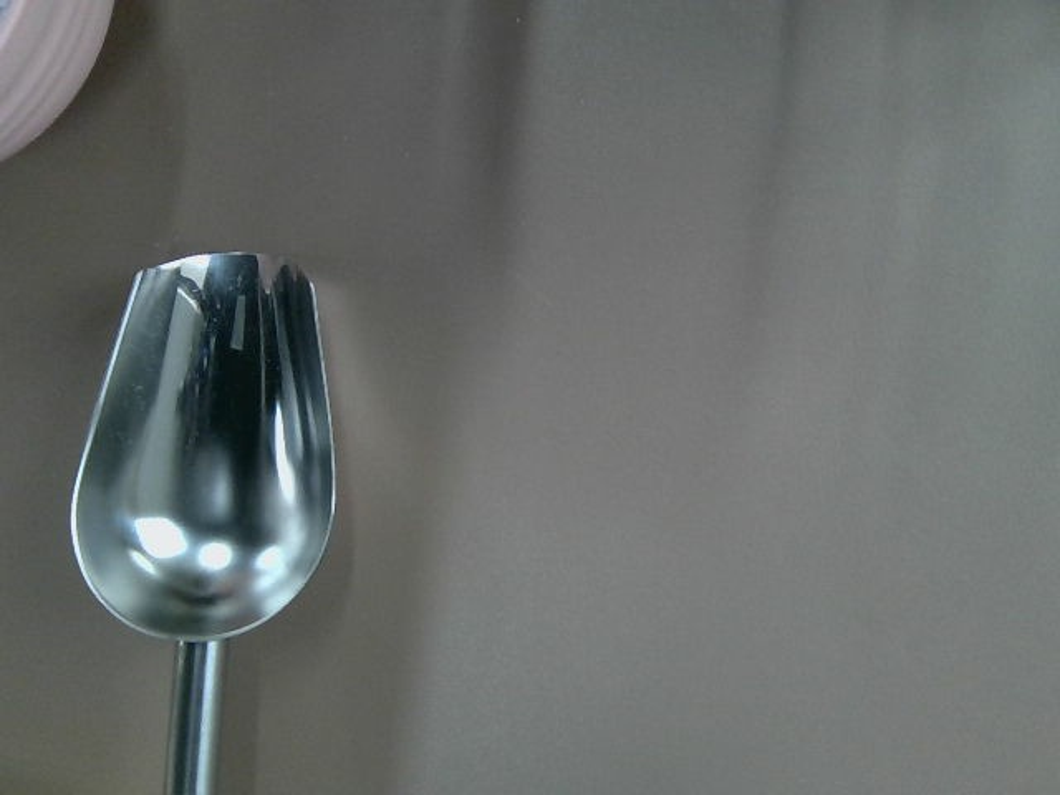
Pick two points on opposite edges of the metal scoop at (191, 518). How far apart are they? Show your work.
Actual size: about 9.2 cm
Edge pixels: (74, 488), (321, 552)
Size in pixels = sqrt((321 - 74)^2 + (552 - 488)^2) = 255 px
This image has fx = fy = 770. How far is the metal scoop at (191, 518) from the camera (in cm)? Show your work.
Depth = focal length * actual size / size in pixels = 770 * 9.2 / 255 = 27.8 cm
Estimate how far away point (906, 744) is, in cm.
31.5
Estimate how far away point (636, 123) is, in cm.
29.9
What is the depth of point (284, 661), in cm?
31.8
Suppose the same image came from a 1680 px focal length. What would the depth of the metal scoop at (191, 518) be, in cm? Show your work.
Depth = focal length * actual size / size in pixels = 1680 * 9.2 / 255 = 60.6 cm
